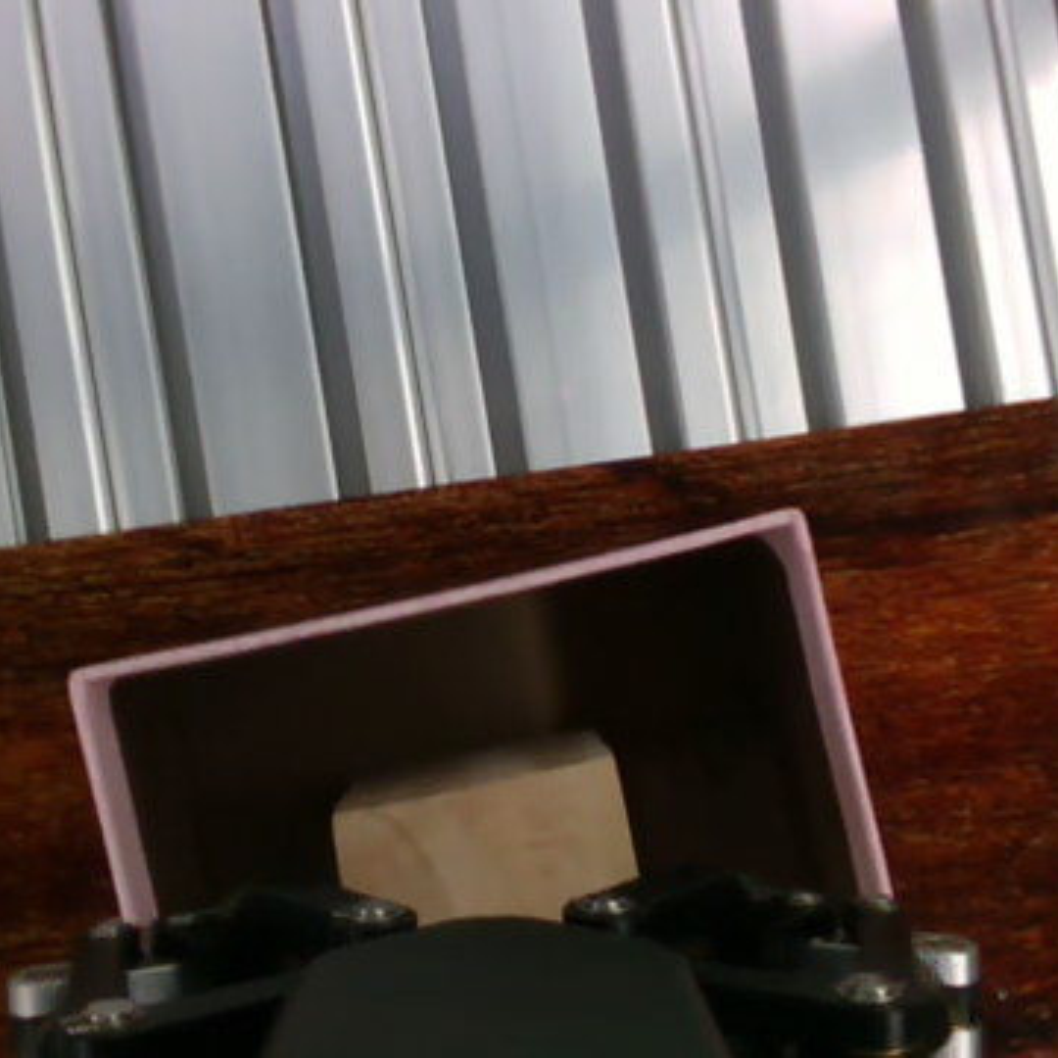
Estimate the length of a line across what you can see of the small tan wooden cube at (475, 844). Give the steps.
Physical span ~ 5.8 cm
Opposite edges: (342, 869), (625, 816)
Span in pixels = sqrt((625 - 342)**2 + (869 - 816)**2) = 288 px
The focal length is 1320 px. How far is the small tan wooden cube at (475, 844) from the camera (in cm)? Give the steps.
Depth = focal length * physical span / span in pixels = 1320 * 5.8 / 288 = 26.6 cm
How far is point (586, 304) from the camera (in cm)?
33.8
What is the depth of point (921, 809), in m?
0.334
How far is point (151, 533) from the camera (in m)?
0.332
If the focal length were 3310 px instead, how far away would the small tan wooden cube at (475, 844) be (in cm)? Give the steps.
Depth = focal length * physical span / span in pixels = 3310 * 5.8 / 288 = 66.7 cm
